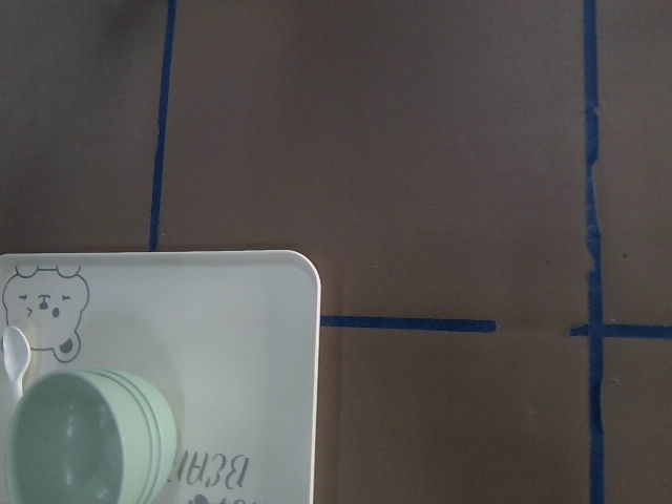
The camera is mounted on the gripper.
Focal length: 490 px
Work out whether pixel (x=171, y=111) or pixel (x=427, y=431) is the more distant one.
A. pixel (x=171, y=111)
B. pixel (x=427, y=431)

A.

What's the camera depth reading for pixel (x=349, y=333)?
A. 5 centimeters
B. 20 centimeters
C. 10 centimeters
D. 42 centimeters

D.

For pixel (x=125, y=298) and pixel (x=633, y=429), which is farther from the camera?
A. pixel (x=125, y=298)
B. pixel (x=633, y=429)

A.

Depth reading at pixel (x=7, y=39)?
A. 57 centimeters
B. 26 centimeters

A.

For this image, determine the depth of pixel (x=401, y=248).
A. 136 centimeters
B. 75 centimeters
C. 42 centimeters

C.

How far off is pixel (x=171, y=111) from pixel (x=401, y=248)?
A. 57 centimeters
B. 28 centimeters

B.

